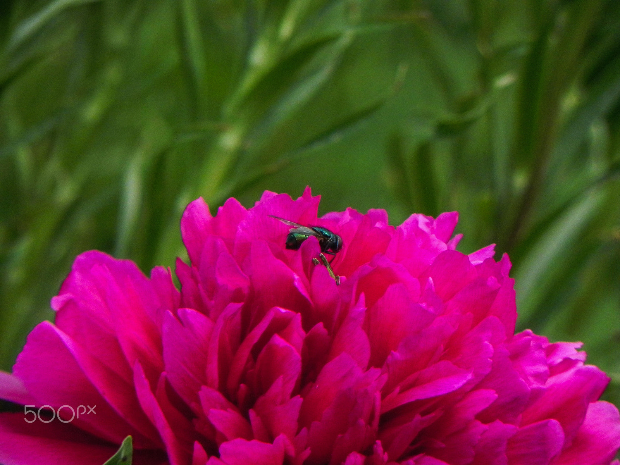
Give the 3D distance separating the peony petal seen at x=81, y=387 and the blurred grass blade seen at x=302, y=150. Measure in inches. Leave out the unit. Answer: 4.3
Quick one: the peony petal seen at x=81, y=387 or the blurred grass blade seen at x=302, y=150, which is farther out from the camera? Answer: blurred grass blade
